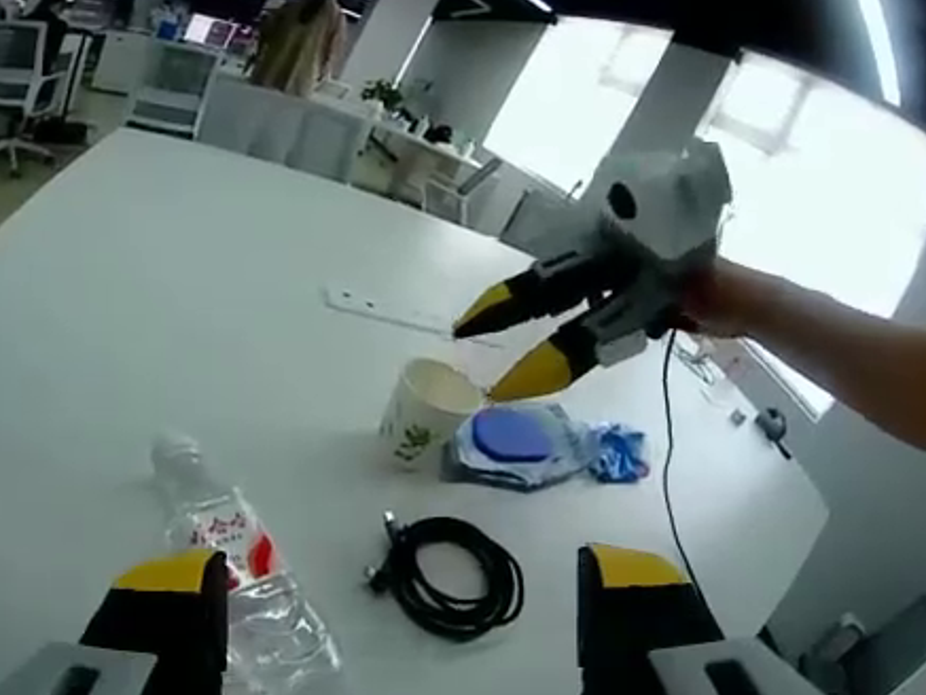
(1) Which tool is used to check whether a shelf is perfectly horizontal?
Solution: A spirit level.
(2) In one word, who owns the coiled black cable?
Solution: Can't tell; the photo doesn't show who owns it.
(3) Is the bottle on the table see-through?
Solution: Yes, it's clear.
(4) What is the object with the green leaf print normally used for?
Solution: It is normally used for holding a drink.
(5) the paper cup at pixel column 429, row 412 how wide
[millimetres] Roughly is fine. Just the number.
Solution: 59
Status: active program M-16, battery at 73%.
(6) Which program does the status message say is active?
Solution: The active program is M-16.
(7) How do the white power strip at pixel column 386, row 306 and the paper cup at pixel column 429, row 412 compare, which is closer to the camera?
Solution: paper cup
(8) Which of the blue wet-wipe pack at pixel column 528, row 446 and the white table at pixel column 73, row 342 is the camera farther from?
Solution: blue wet-wipe pack
